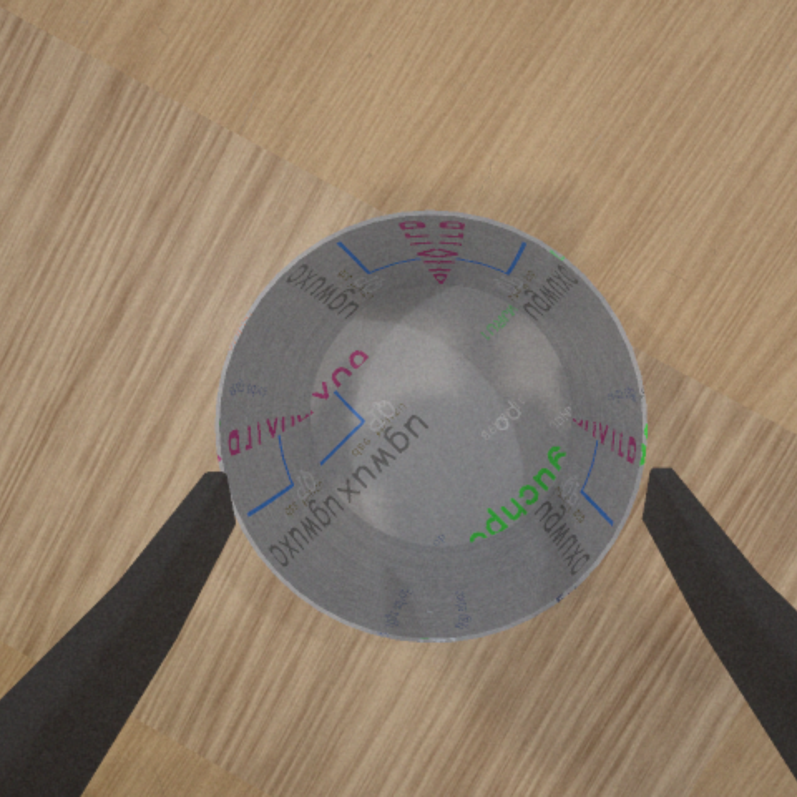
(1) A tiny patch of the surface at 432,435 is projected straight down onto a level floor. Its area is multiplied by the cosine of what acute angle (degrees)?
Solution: 0 degrees.
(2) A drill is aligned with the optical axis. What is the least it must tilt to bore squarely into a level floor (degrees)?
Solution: 8 degrees.
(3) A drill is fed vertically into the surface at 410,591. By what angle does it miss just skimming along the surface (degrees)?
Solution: 9 degrees.
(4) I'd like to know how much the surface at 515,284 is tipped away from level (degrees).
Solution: 75 degrees.
